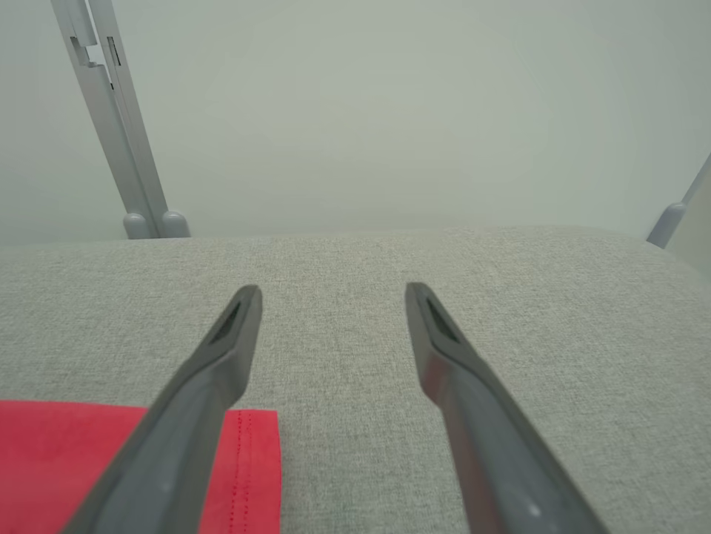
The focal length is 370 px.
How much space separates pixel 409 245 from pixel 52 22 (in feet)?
1.770

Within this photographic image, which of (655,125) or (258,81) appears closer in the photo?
(258,81)

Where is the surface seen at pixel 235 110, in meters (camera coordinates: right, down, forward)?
(-0.176, -0.229, 0.522)

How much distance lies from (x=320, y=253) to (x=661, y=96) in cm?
62.8

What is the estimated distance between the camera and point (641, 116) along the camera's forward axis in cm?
60.8

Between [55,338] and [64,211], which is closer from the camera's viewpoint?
[55,338]

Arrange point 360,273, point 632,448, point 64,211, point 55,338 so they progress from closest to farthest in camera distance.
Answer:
point 632,448, point 55,338, point 360,273, point 64,211

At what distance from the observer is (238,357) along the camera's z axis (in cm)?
8.4

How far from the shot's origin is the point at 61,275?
266 millimetres

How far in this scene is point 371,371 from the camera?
0.211 m

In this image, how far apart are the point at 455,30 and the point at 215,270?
0.459 meters

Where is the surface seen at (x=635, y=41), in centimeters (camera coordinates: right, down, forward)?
(39.7, -32.1, 53.8)

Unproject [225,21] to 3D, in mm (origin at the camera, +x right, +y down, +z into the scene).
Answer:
(-167, -319, 455)

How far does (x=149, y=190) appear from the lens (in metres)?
0.578

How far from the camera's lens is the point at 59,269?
27.3cm

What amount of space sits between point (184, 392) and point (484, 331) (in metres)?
0.212

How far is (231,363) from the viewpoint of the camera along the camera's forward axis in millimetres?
82

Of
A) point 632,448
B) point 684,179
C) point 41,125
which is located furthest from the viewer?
point 684,179

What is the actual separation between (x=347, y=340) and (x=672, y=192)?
77.3cm

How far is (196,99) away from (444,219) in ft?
1.484

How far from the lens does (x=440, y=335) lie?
8.7 cm

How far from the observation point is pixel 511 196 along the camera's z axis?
669 mm

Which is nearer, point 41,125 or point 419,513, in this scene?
point 419,513
